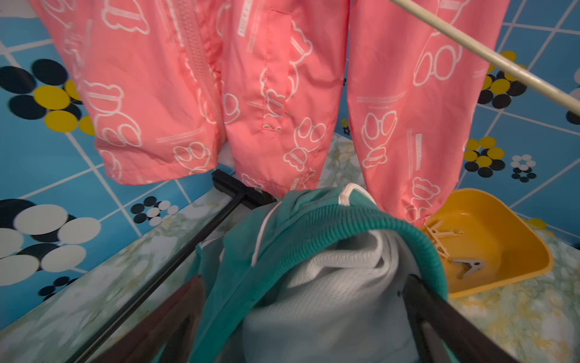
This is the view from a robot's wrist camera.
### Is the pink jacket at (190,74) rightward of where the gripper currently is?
No

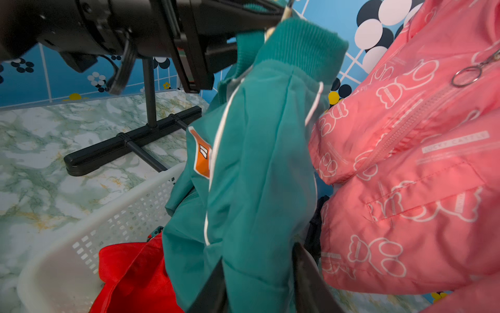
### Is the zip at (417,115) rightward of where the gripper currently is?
Yes

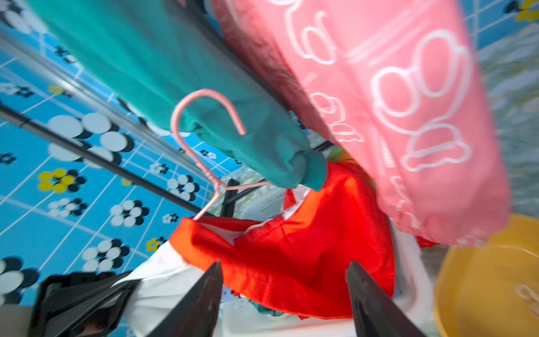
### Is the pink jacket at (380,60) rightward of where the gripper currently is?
Yes

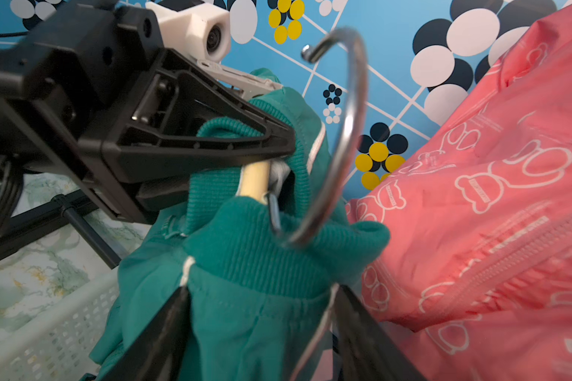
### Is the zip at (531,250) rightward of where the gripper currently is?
Yes

